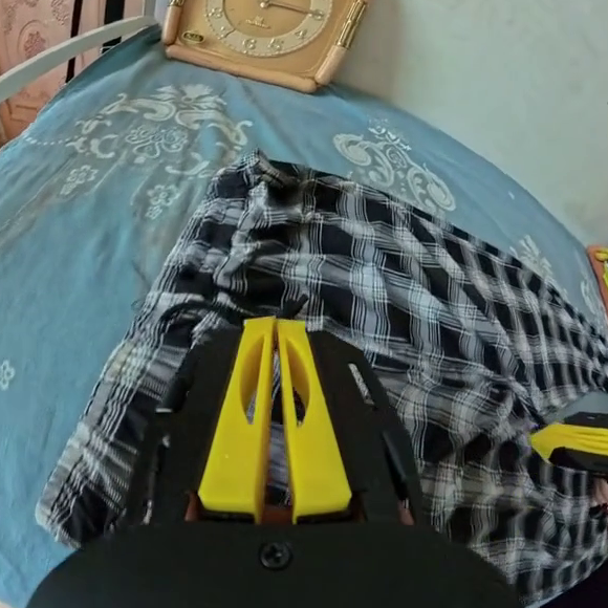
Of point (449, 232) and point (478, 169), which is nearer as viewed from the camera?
point (449, 232)

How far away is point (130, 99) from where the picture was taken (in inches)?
16.34

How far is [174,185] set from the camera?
346 millimetres

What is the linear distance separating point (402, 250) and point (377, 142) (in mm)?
332

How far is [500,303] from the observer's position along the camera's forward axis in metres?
0.451

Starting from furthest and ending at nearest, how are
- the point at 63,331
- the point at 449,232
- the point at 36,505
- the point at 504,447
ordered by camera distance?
the point at 449,232
the point at 504,447
the point at 63,331
the point at 36,505

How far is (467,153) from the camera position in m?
0.773

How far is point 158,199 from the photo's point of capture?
0.327m

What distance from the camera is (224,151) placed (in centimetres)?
40.7

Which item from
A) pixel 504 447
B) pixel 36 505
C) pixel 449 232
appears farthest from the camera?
pixel 449 232

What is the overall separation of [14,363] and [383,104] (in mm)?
960

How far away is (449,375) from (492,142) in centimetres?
88.8

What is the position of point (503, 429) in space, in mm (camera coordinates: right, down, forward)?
(274, 159, 324)

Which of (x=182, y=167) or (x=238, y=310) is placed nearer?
(x=238, y=310)

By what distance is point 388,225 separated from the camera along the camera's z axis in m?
0.425

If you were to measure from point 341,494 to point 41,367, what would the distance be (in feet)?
0.922

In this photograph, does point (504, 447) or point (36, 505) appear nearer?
point (36, 505)

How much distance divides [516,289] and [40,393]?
727mm

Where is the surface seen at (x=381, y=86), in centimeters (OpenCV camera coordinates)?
(23.5, -63.1, 71.6)

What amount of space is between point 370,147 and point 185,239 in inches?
17.86

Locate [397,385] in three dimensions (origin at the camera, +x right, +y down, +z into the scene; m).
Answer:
(0.099, 0.083, 0.292)

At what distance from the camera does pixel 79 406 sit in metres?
0.194

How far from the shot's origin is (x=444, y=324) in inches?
14.59
